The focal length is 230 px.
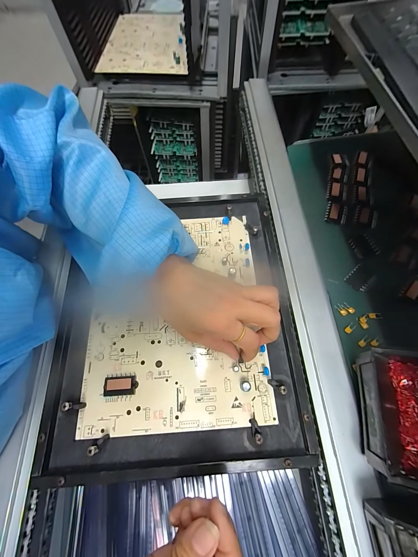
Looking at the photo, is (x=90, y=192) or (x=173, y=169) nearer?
(x=90, y=192)

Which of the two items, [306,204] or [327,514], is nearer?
[327,514]

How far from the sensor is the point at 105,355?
0.26m

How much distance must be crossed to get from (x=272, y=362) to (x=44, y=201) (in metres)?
0.29

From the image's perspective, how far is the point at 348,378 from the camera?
245 millimetres

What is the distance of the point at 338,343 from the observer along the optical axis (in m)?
0.26

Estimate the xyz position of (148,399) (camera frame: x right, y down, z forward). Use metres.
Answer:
(-0.065, 0.130, 0.243)

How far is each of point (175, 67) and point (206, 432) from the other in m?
0.69

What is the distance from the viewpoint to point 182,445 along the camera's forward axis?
8.87 inches

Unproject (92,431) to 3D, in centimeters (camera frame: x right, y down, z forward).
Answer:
(-12.0, 15.7, 23.2)

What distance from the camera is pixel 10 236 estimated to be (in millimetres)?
249

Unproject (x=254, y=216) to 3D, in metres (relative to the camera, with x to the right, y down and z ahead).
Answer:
(0.067, -0.091, 0.333)

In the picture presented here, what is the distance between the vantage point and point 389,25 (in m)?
0.22

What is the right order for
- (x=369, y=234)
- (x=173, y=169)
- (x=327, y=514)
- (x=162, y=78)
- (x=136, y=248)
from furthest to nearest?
(x=173, y=169) > (x=162, y=78) > (x=369, y=234) > (x=327, y=514) > (x=136, y=248)

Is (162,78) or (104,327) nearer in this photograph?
(104,327)

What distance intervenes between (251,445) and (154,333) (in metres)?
0.15

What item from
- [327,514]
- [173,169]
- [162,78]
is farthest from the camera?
[173,169]

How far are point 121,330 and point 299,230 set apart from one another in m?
0.27

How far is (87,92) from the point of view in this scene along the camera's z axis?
454 mm

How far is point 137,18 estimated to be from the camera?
1.950 feet

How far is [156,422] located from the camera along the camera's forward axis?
234 mm

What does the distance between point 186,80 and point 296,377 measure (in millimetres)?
634

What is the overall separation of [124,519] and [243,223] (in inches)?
16.52
